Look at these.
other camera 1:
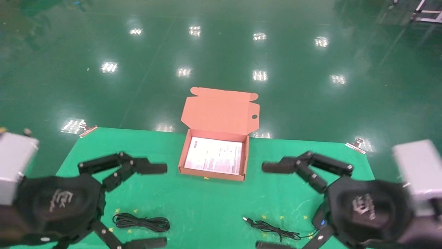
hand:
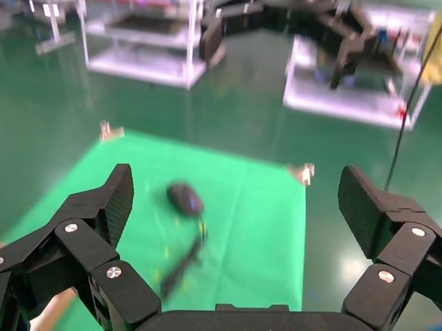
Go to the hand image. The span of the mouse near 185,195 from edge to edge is 5.4 centimetres.
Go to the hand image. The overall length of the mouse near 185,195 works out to 9.4 centimetres.
